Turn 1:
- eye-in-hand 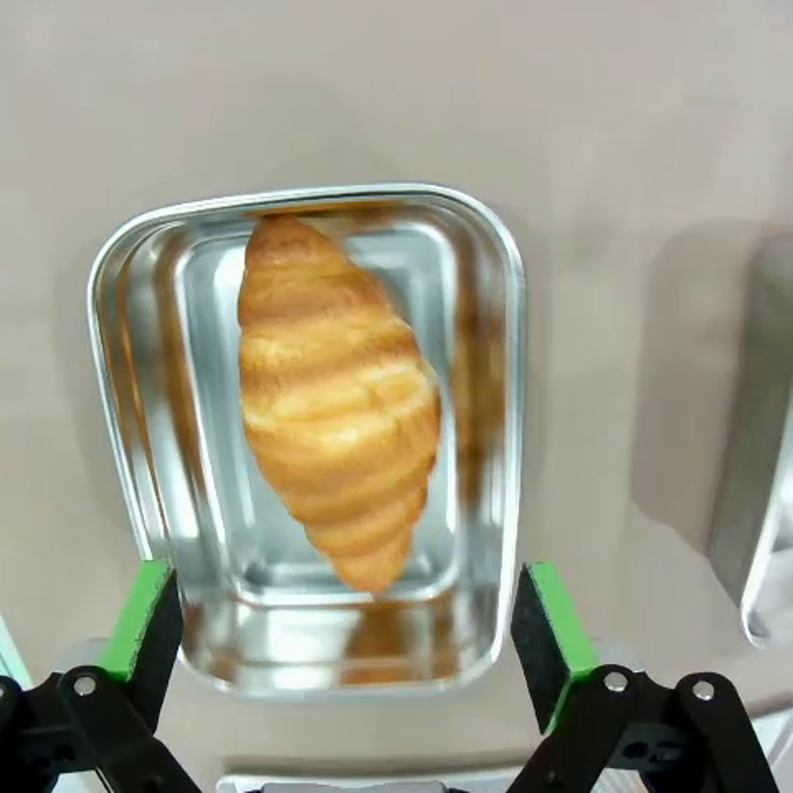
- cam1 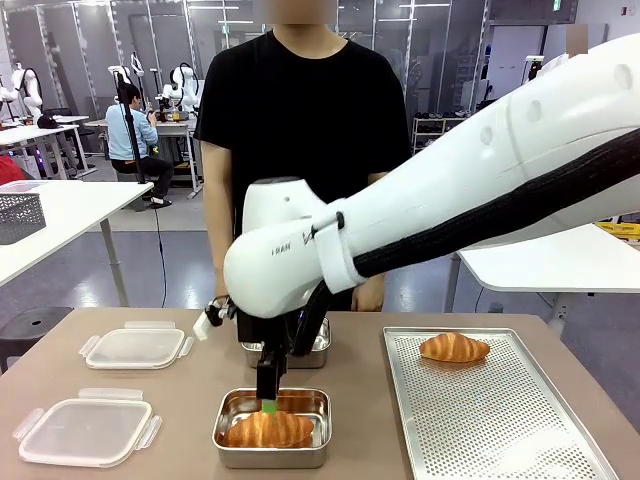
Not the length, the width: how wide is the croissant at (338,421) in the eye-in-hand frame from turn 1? Around 65 mm.
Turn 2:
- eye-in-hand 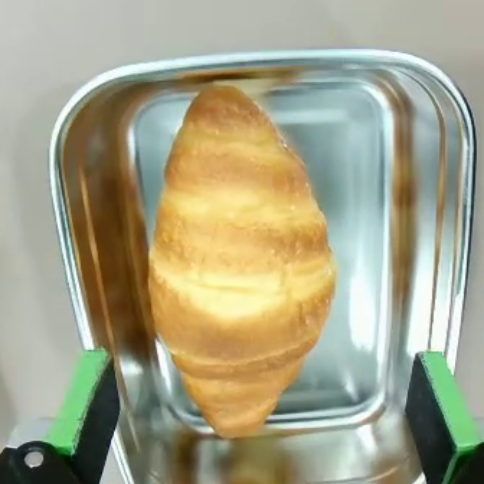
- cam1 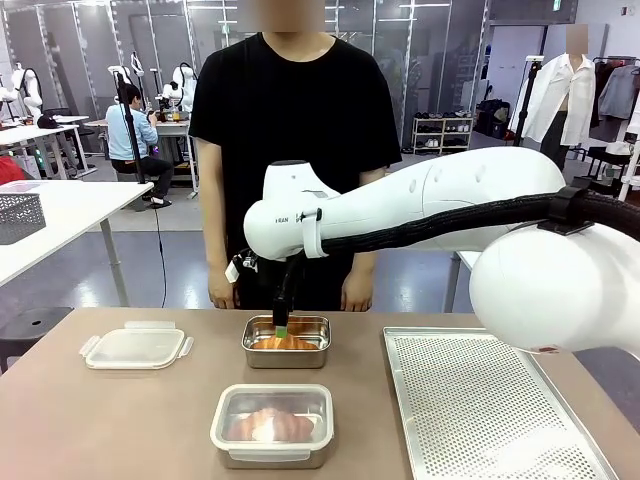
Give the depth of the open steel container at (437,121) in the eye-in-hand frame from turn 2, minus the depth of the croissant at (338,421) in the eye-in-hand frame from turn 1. -25 mm.
